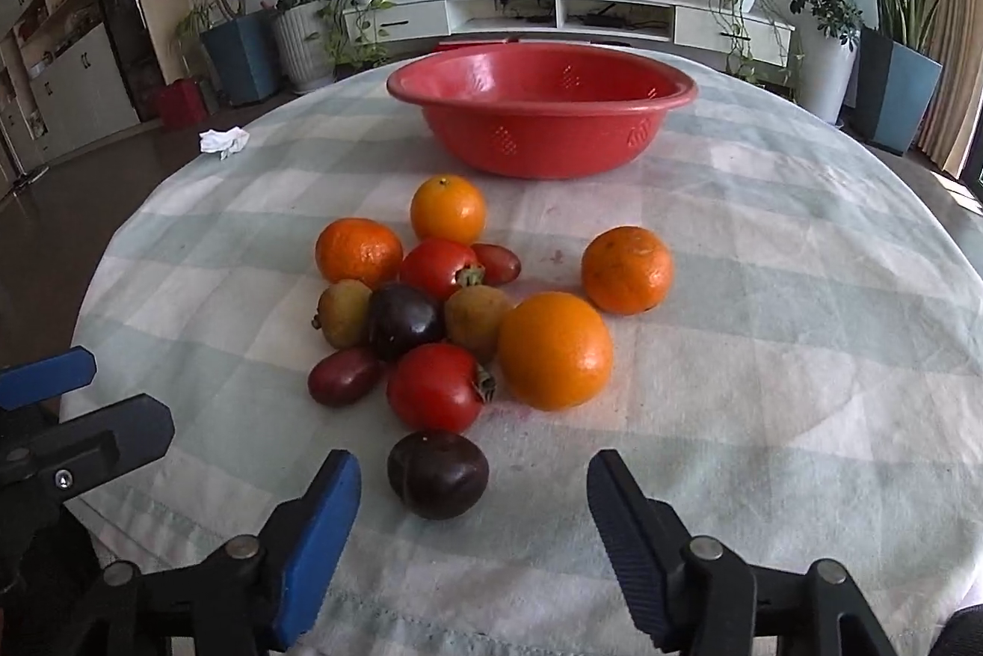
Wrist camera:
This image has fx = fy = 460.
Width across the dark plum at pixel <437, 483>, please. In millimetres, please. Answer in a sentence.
The width of the dark plum at pixel <437, 483> is 30 mm.

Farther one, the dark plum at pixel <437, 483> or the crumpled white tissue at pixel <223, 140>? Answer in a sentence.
Of the dark plum at pixel <437, 483> and the crumpled white tissue at pixel <223, 140>, the more remote from the camera is the crumpled white tissue.

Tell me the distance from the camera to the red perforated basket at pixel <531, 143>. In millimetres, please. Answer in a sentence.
The range from the camera to the red perforated basket at pixel <531, 143> is 218 mm.

